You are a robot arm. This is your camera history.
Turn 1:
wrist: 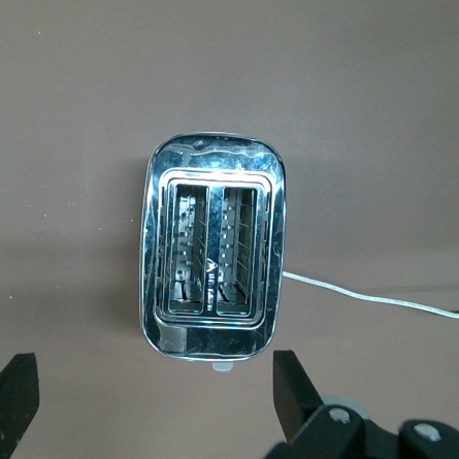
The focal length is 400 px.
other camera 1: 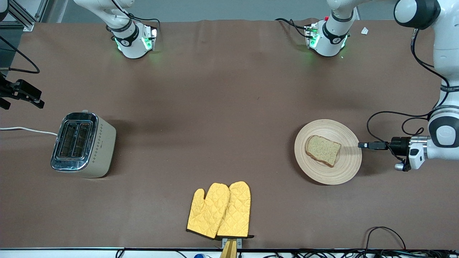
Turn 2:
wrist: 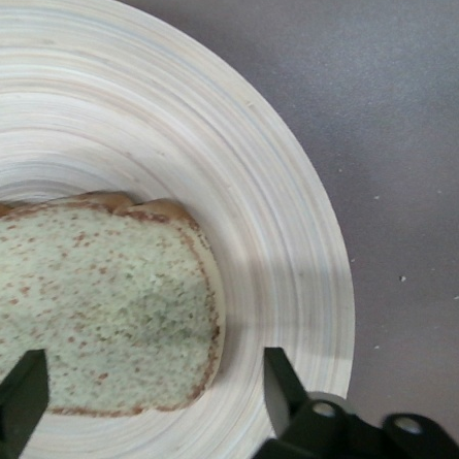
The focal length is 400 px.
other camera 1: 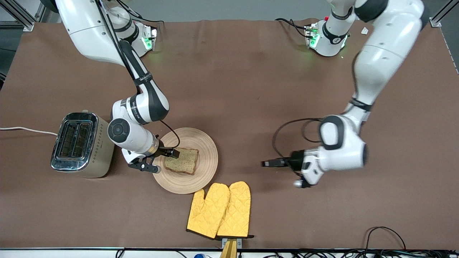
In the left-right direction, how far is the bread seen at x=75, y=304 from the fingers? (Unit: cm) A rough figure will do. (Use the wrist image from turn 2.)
4 cm left
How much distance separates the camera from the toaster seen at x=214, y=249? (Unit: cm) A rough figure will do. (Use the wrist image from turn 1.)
44 cm
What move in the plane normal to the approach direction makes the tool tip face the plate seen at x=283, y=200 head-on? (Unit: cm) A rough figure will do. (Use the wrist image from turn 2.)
5 cm right / 6 cm up
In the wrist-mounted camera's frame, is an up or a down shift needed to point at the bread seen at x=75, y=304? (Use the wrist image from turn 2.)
up
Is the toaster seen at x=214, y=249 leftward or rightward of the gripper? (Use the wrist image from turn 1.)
right
